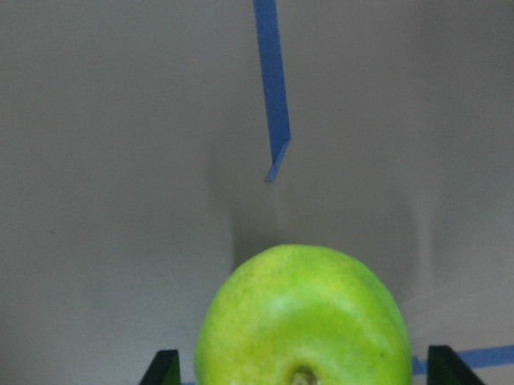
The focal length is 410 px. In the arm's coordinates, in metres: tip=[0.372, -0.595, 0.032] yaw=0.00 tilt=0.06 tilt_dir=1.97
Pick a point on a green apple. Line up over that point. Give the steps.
Green apple: pixel (302, 340)
Spot straight below the gripper: (300, 356)
Offset right in the image ≈ 0.000 m
Offset up in the image ≈ 0.015 m
Image right, in the arm's axes = (cos(yaw), sin(yaw)) = (cos(0.00), sin(0.00)) = (1.000, 0.000)
Image up, in the arm's axes = (-sin(yaw), cos(yaw)) = (0.000, 1.000)
Move = offset right × image right + offset up × image up = 0.000 × (1.000, 0.000) + 0.015 × (0.000, 1.000) = (0.000, 0.015) m
Goal = tip + move = (0.372, -0.595) + (0.000, 0.015) = (0.372, -0.580) m
Distance to move = √(0.000² + 0.015²) = 0.015 m
Lined up to begin with (within 0.02 m)? 0.015 < 0.02, so yes
